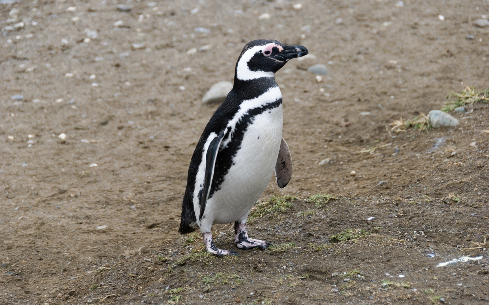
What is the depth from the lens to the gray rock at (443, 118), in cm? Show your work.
Opposite edges: (429, 121), (457, 119)
True size parallel to the image plane: about 25.9 cm
Size in the image = sqrt((457 - 429)^2 + (121 - 119)^2) = 28 px
Focal length: about 950 px
Distance from the camera = focal length * true size / size in the image = 950 * 25.9 / 28 = 878.8 cm
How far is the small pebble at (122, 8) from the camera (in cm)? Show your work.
Opposite edges: (116, 7), (131, 8)
True size parallel to the image plane: about 26.0 cm
Size in the image = sqrt((131 - 116)^2 + (8 - 7)^2) = 15 px
Distance from the camera = focal length * true size / size in the image = 950 * 26.0 / 15 = 1646.7 cm
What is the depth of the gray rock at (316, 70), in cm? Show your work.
Opposite edges: (307, 68), (327, 71)
True size parallel to the image plane: about 27.3 cm
Size in the image = sqrt((327 - 307)^2 + (71 - 68)^2) = 20 px
Distance from the camera = focal length * true size / size in the image = 950 * 27.3 / 20 = 1296.8 cm
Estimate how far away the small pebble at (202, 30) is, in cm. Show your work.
Opposite edges: (194, 29), (209, 31)
True size parallel to the image plane: about 25.3 cm
Size in the image = sqrt((209 - 194)^2 + (31 - 29)^2) = 15 px
Distance from the camera = focal length * true size / size in the image = 950 * 25.3 / 15 = 1602.3 cm
